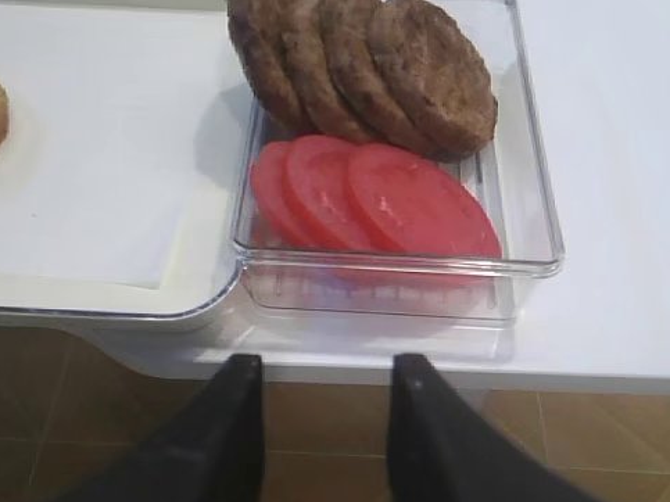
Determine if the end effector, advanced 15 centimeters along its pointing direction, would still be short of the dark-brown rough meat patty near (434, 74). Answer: yes
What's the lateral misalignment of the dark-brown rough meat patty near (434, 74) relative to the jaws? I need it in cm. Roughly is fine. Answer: 6 centimeters right
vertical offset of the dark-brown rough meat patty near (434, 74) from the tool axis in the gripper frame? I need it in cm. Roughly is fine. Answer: 3 centimeters up
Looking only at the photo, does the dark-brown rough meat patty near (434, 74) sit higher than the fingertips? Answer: yes
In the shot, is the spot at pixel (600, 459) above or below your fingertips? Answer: below
